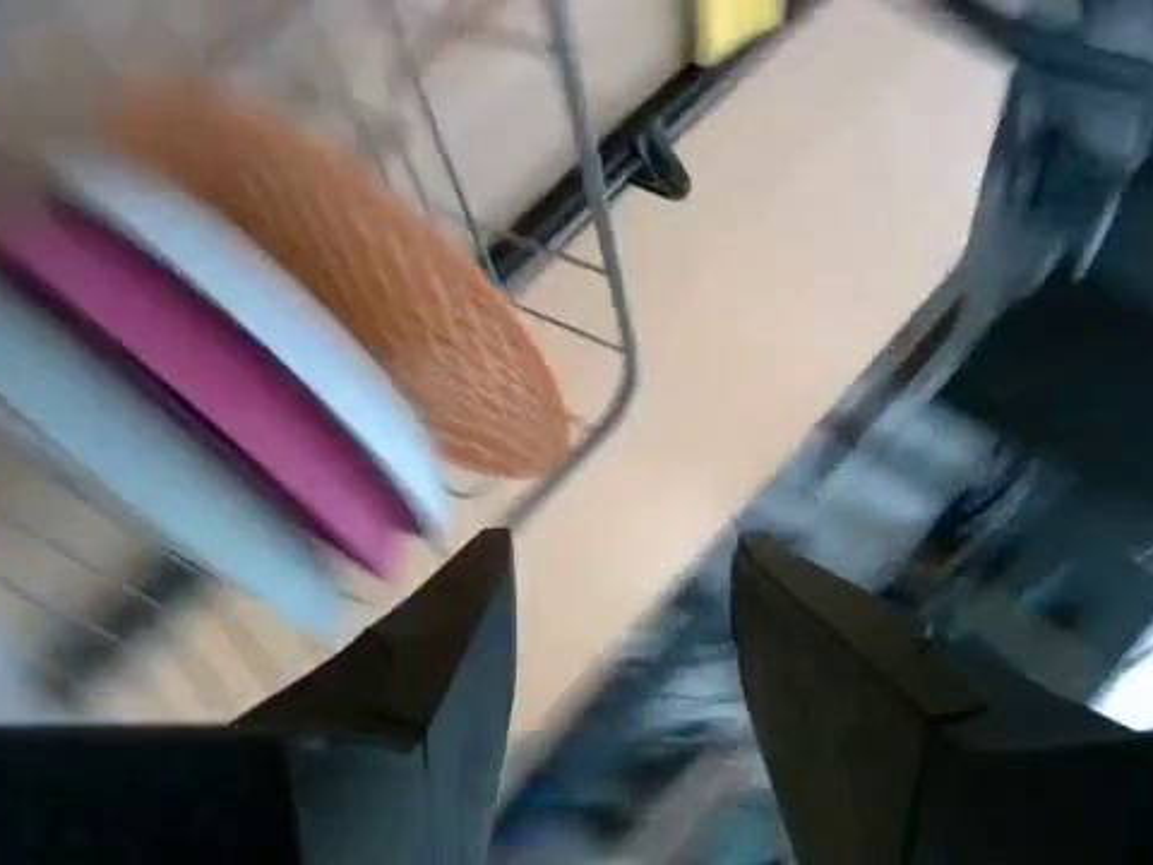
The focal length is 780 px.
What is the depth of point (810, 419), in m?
1.222
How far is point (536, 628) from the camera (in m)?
0.898
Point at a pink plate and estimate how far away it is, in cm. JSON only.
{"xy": [90, 272], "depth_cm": 21.7}
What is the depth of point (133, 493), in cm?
20.9
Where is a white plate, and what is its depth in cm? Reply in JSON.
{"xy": [68, 392], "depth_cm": 20.9}
